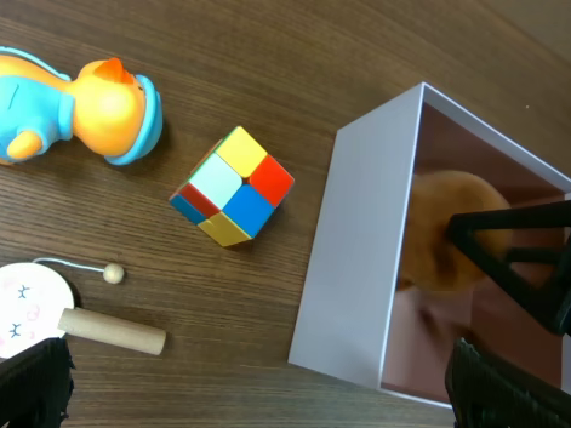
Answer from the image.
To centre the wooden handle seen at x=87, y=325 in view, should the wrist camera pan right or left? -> Left.
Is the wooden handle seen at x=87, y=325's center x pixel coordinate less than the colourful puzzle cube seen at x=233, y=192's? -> Yes.
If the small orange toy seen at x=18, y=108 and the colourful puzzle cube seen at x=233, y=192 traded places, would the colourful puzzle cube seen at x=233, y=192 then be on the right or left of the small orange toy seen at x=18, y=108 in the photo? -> Left.
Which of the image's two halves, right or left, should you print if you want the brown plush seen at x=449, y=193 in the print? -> Right.
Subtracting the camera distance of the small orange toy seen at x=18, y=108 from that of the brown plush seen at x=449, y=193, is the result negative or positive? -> Positive.
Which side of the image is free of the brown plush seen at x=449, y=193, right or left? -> Left.
